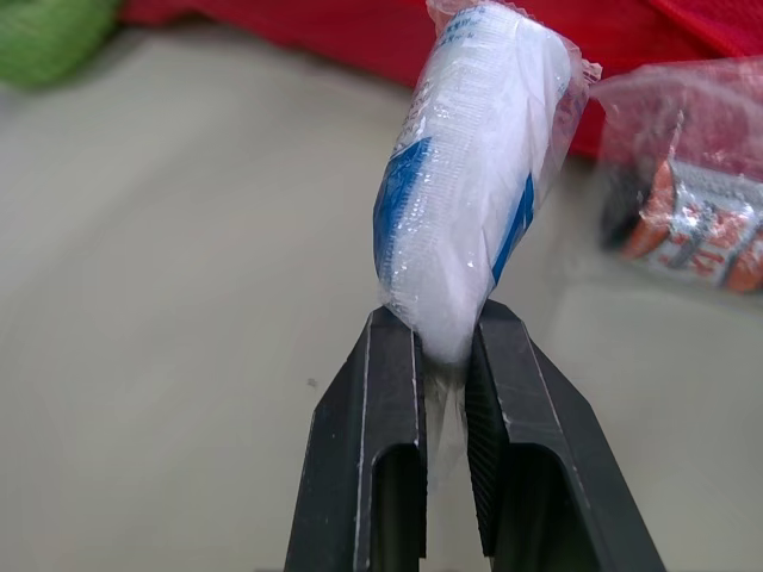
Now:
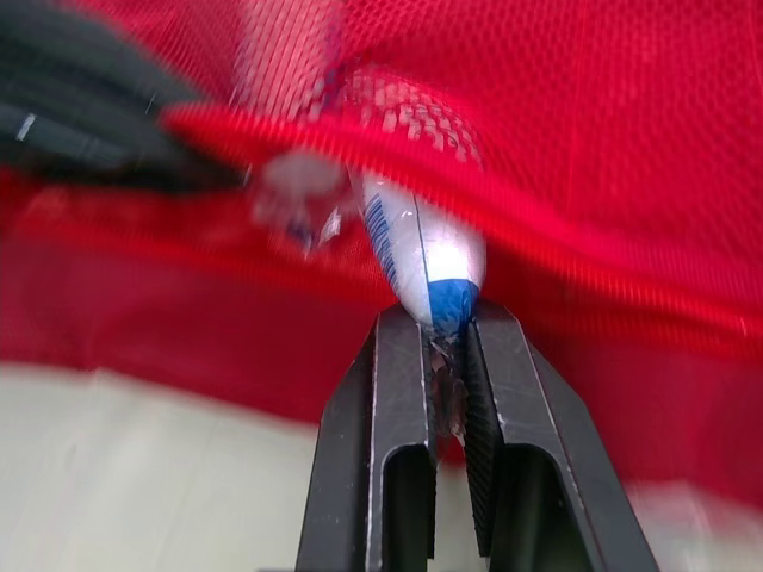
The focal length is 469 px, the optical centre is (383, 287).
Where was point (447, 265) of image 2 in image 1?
moved
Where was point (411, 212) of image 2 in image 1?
moved
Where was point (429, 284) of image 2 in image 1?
moved
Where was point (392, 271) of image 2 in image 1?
moved
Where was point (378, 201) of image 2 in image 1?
moved
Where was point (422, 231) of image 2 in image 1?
moved
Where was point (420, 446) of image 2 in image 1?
on the gripper
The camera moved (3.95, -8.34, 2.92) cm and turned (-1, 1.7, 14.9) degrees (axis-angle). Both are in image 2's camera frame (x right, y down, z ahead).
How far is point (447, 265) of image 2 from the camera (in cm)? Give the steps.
Same point in image 1: it moved, so can't triangulate
Depth by eye ~ 7.8 cm
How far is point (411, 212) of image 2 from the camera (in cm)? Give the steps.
Same point in image 1: it moved, so can't triangulate
Depth by eye ~ 8.2 cm
